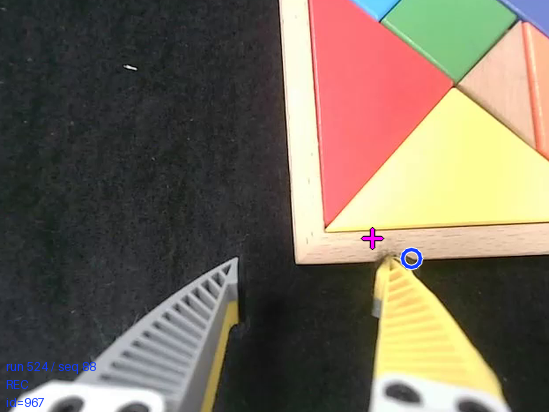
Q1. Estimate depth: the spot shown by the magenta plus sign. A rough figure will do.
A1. 13 centimeters

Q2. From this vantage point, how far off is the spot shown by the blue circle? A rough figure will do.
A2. 13 centimeters

